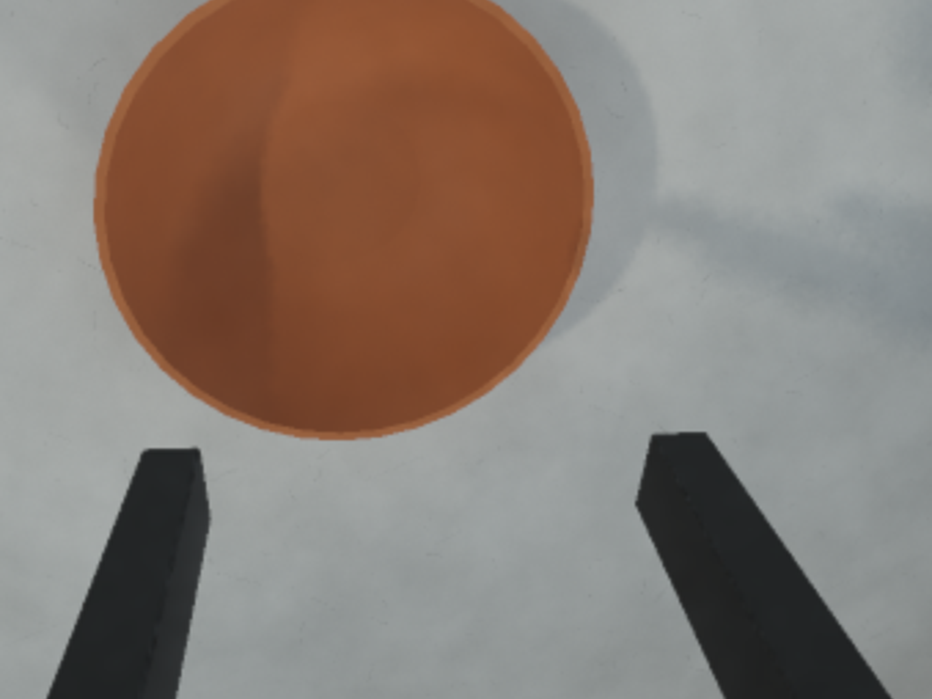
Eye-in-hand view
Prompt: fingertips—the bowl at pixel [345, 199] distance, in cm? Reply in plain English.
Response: The distance from the fingertips to the bowl is 17 centimeters.

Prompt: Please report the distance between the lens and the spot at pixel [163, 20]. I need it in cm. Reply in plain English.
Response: The camera's distance to the spot at pixel [163, 20] comes out to 24 centimeters.

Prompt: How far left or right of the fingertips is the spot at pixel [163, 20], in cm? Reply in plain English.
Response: Relative to the jaws, the side-to-side position of the spot at pixel [163, 20] is 7 centimeters left.

